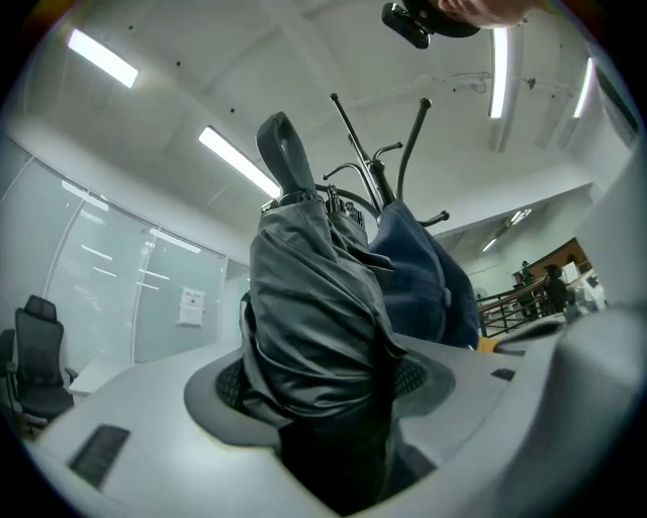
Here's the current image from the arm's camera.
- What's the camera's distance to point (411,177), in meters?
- 2.509 m
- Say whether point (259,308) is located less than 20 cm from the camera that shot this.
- yes
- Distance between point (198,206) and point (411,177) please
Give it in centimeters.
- 393.6 cm
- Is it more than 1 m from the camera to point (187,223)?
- yes
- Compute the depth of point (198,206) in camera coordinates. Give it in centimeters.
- 213.0 cm
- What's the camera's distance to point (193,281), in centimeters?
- 181.8 cm
